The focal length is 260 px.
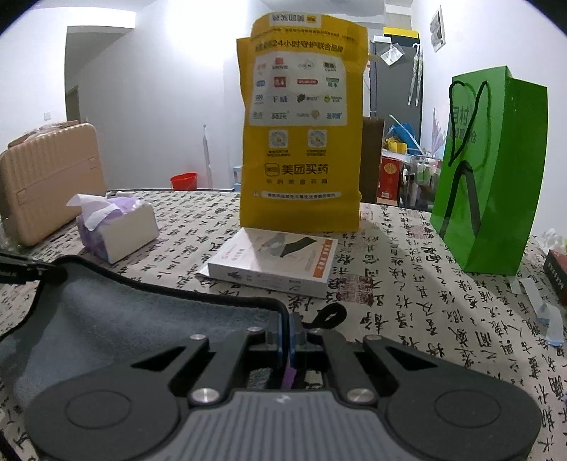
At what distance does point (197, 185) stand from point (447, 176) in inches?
114.93

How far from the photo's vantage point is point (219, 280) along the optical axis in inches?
11.57

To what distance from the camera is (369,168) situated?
36.45 inches

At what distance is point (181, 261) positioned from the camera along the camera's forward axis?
33.1cm

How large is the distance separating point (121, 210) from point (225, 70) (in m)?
2.694

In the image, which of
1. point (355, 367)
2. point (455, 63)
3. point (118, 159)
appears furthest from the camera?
point (118, 159)

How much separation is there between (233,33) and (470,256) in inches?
125.39

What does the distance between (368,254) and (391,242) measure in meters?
0.058

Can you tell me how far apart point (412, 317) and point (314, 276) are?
0.108 meters

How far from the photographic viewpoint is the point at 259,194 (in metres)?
0.353

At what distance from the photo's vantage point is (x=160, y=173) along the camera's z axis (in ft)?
9.544

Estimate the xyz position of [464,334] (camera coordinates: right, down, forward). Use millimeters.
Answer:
(172, 76, 203)

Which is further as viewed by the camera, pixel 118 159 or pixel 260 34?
pixel 118 159

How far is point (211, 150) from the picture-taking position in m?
2.634

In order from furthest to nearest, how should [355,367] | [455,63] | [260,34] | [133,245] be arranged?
[455,63], [133,245], [260,34], [355,367]

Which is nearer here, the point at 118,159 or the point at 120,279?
the point at 120,279

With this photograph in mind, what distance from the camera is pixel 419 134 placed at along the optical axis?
2301mm

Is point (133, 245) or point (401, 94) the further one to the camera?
point (401, 94)

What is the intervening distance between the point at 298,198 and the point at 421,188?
1.607 metres

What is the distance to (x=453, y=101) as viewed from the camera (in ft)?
0.967

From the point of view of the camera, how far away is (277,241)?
0.321 metres

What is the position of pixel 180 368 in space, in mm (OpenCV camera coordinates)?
(-30, 32, 65)

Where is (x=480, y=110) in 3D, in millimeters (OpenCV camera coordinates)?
(248, -185, 228)
